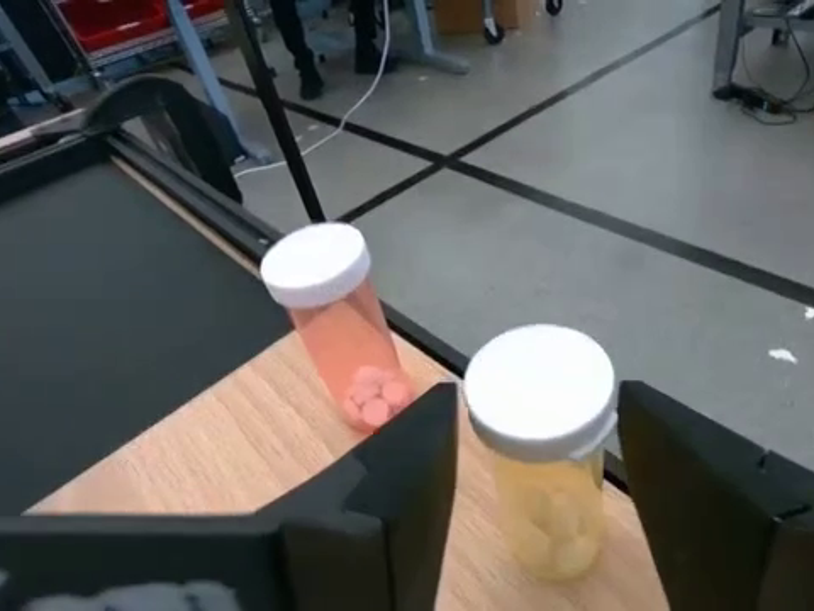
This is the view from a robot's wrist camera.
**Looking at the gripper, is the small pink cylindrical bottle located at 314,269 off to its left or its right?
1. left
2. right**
1

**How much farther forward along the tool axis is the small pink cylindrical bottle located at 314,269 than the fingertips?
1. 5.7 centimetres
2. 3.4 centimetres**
2

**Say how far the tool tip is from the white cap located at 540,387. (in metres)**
0.013 metres.

